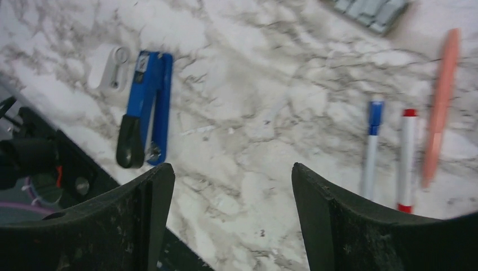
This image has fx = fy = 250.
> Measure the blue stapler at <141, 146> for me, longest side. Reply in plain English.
Probably 140 millimetres.
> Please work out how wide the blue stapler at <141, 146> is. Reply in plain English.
Around 52 millimetres across.
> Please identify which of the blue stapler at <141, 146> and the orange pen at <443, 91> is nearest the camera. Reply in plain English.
The closer one is the orange pen.
